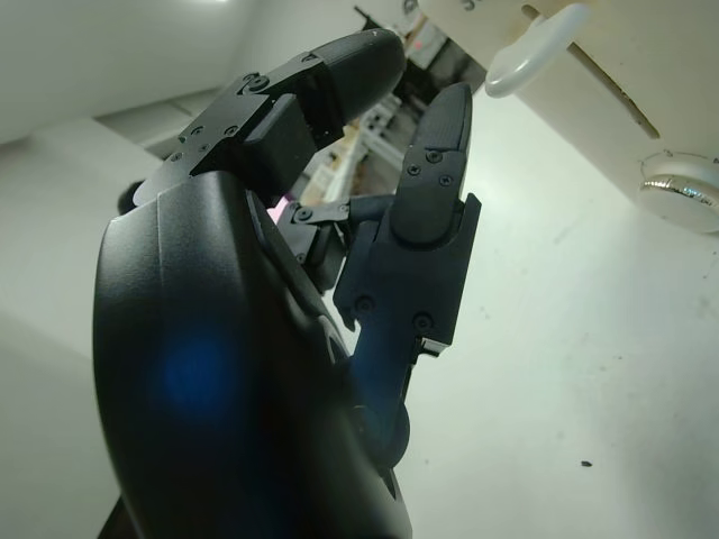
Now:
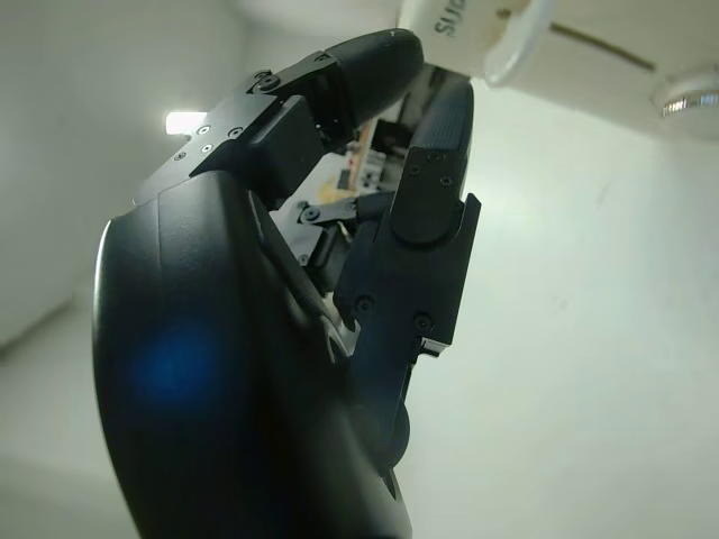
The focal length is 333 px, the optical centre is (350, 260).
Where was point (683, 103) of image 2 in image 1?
[666, 185]
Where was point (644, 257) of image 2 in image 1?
[569, 308]
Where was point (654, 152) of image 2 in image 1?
[627, 212]
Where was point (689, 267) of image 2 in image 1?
[601, 335]
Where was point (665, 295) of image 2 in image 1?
[570, 350]
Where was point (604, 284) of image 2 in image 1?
[526, 318]
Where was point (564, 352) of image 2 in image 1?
[468, 362]
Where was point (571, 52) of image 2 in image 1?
[584, 83]
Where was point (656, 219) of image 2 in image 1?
[597, 278]
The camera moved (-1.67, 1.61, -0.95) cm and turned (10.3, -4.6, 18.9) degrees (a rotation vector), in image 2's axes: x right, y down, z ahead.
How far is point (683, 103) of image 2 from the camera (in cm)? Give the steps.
In image 1: (666, 185)
Lens distortion: too large to triangulate
Depth ≈ 11.5 cm
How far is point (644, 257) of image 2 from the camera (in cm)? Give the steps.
In image 1: (569, 308)
Lens distortion: small
With the camera's turn undone = (569, 308) rotated by (-10.3, 4.6, -18.9) degrees = (629, 289)
Shift in y = 289 - 257 = 32 px
Pixels from centre = 289 - 260 = 29 px
Depth = (focal length * move down - pixels from centre * move ahead) / shift = (333 * 1.61 - 29 * (-0.95)) / 32 = (536.13 - (-27.55)) / 32 = 563.68 / 32 = 17.6 cm
